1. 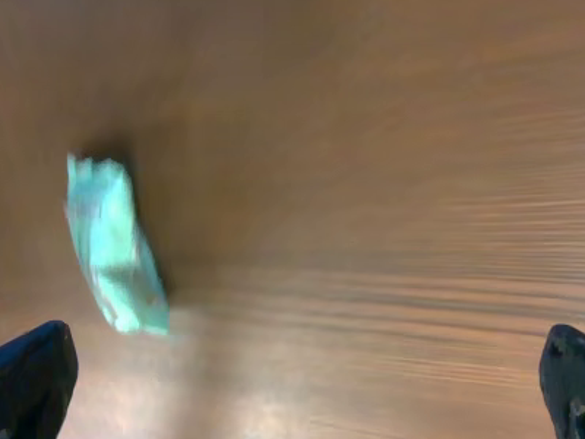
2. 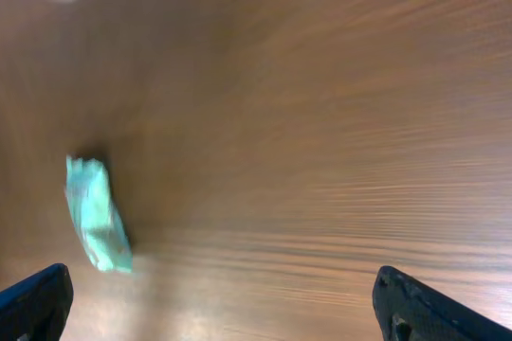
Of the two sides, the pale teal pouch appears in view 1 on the left.
